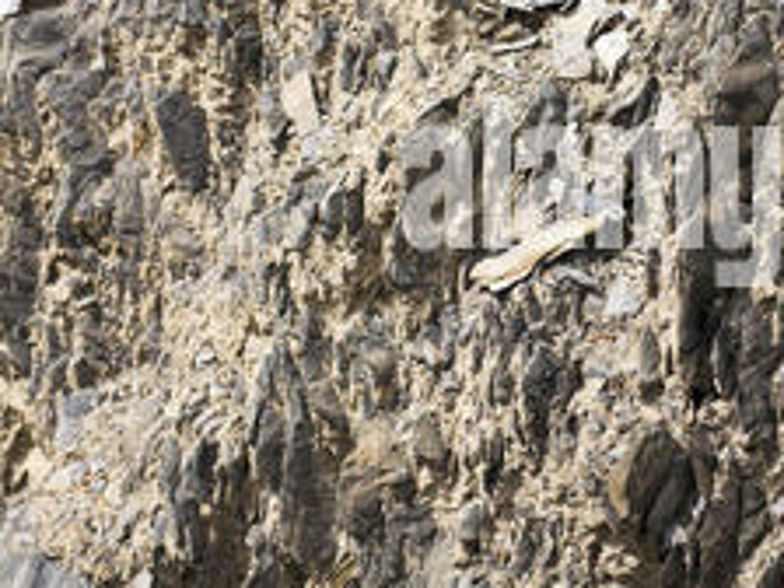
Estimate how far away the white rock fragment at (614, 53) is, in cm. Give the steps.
Opposite edges: (612, 28), (612, 80)
Physical size ≈ 23.2 cm
Apparent size = 80 - 28 = 52 px
Focal length ≈ 1570 px
Depth = focal length · physical size / apparent size = 1570 · 23.2 / 52 = 700.5 cm
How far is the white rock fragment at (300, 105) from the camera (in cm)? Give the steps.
Opposite edges: (292, 70), (308, 135)
Physical size ≈ 33.7 cm
Apparent size = √((308 - 292)² + (135 - 70)²) = 67 px
Depth = focal length · physical size / apparent size = 1570 · 33.7 / 67 = 789.7 cm
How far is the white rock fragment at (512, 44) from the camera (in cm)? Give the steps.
Opposite edges: (489, 51), (542, 39)
Physical size ≈ 25.0 cm
Apparent size = √((542 - 489)² + (51 - 39)²) = 54 px
Depth = focal length · physical size / apparent size = 1570 · 25.0 / 54 = 726.9 cm
